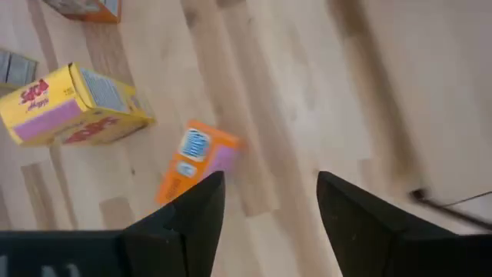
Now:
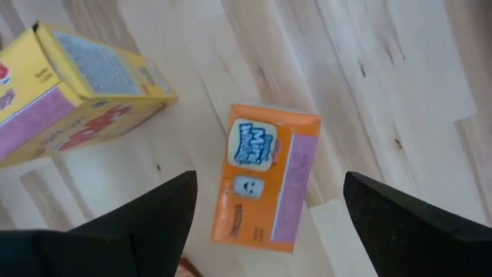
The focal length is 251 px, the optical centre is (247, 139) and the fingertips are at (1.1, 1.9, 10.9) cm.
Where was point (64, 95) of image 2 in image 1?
[77, 104]
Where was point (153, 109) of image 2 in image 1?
[135, 126]
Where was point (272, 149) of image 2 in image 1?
[206, 150]
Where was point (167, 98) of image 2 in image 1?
[147, 118]
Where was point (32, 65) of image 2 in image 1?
[63, 85]
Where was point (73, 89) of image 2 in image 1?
[83, 101]
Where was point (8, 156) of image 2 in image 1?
[30, 139]
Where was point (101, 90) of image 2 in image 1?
[100, 104]
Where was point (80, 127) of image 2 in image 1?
[81, 127]
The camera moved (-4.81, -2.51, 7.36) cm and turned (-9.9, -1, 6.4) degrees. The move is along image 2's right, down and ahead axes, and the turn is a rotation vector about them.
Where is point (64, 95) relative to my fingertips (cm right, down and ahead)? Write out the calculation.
Match in image 1: (77, 104)
Lens distortion: small
Without the rotation = (77, 104) rotated by (9.9, 1, -6.4) degrees = (72, 79)
Parallax in y = 79 - 95 = -16 px
Pixels from centre = 79 - 139 = -60 px
Depth = (focal length · move down - pixels from centre · move ahead) / parallax = (251 · (-2.51) - (-60) · 7.36) / (-16) = (-630.01 - (-441.6)) / (-16) = -188.41 / (-16) = 11.8 cm
Right of the camera ≈ -8.8 cm
Down from the camera ≈ -2.1 cm
Offset = (right, down, depth) - fingertips = (-8.8, -2.1, 11.8) - (1.1, 1.9, 10.9) = (-9.9, -4.0, 0.9) cm
Between the fingers? no
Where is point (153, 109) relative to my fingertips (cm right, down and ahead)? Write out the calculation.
Match in image 1: (135, 126)
Lens distortion: small, but the parallax is too slight for a reliable depth
Depth ≈ 21.2 cm
Right of the camera = (x - centre x) · depth / focal length = (153 - 247) · 21.2 / 251 = -7.9 cm
Down from the camera = (y - centre y) · depth / focal length = (109 - 139) · 21.2 / 251 = -2.5 cm
Offset = (right, down, depth) - fingertips = (-7.9, -2.5, 21.2) - (1.1, 1.9, 10.9) = (-9.0, -4.4, 10.3) cm
Between the fingers? no
